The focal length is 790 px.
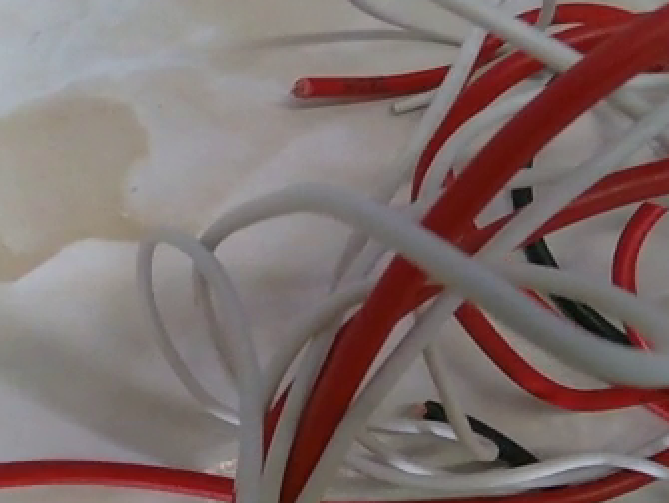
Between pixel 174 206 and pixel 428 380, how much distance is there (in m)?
0.047

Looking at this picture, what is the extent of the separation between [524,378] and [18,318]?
0.250ft

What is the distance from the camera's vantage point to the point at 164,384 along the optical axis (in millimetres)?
111

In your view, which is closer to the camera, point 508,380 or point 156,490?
point 156,490

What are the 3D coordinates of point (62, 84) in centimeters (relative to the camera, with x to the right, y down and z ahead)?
(-4.2, -2.6, 11.9)

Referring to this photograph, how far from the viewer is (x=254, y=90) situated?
0.422 ft

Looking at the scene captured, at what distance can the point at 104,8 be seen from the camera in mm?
125

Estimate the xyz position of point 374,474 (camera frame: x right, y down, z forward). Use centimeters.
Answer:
(0.6, 3.2, 11.5)

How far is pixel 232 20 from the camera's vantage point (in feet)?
0.430

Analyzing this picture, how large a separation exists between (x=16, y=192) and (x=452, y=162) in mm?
66

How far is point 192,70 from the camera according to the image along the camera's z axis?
0.126 metres

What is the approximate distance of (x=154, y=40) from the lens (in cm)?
12.6

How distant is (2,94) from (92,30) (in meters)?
0.018

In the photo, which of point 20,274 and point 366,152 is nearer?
point 20,274

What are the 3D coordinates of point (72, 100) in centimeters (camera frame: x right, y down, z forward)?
(-4.1, -2.4, 11.9)

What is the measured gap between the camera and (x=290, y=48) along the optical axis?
5.22 inches

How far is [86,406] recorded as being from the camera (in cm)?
10.7

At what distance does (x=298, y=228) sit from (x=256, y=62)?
0.096 feet

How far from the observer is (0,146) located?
11.4 cm
